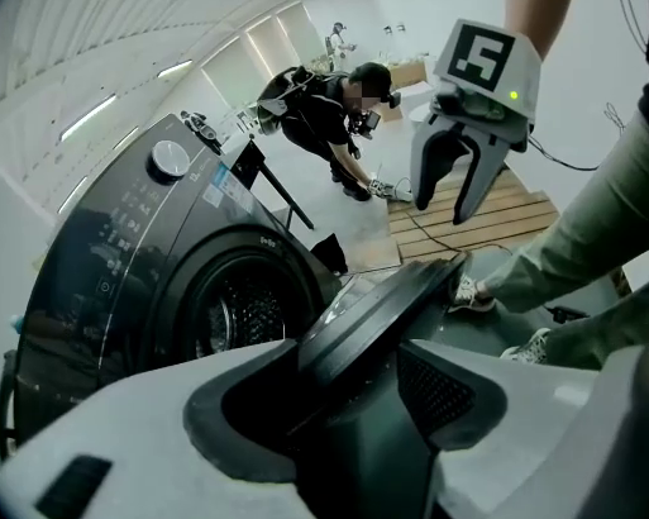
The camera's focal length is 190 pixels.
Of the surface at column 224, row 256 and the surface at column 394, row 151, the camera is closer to the surface at column 224, row 256.
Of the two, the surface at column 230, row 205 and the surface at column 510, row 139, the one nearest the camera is the surface at column 510, row 139.
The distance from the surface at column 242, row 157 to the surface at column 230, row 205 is 742 millimetres.
